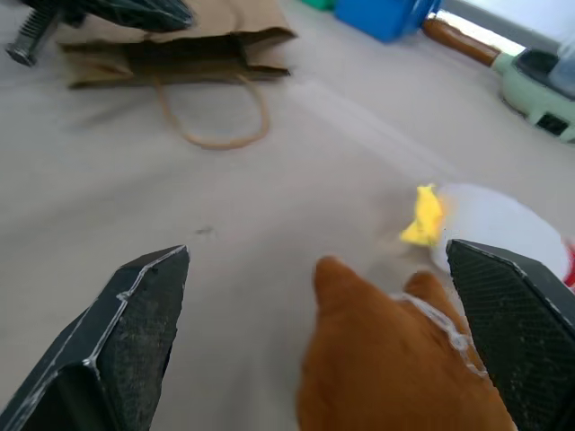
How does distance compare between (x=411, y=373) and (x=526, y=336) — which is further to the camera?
(x=411, y=373)

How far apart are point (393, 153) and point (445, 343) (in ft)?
0.678

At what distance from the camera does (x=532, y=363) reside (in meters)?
0.067

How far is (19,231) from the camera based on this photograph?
0.185 metres

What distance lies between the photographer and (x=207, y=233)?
213 mm

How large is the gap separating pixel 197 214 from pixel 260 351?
0.096 metres

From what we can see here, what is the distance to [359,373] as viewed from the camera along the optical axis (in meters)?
0.132

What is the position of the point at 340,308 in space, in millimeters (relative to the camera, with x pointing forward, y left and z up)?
(153, -25, -40)

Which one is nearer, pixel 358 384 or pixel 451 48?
pixel 358 384

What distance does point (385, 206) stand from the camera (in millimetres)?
268

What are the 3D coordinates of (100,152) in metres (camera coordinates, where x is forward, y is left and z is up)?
(0.237, 0.123, 0.043)

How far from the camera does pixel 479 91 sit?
484 millimetres

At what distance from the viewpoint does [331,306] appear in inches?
6.11

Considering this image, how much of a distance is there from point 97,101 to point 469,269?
0.281 metres

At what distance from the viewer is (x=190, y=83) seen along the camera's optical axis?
0.319 meters

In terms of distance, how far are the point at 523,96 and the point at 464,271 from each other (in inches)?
18.15

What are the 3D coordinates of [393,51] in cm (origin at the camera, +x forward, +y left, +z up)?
(51.0, -16.1, 23.9)

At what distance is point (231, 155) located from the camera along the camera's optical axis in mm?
268

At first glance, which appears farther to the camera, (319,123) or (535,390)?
(319,123)

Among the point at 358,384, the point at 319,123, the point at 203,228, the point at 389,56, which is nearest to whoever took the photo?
the point at 358,384

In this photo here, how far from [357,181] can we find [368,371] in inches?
6.88

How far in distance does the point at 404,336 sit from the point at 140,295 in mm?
111

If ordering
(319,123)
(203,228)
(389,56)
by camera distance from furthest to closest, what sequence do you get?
(389,56) → (319,123) → (203,228)
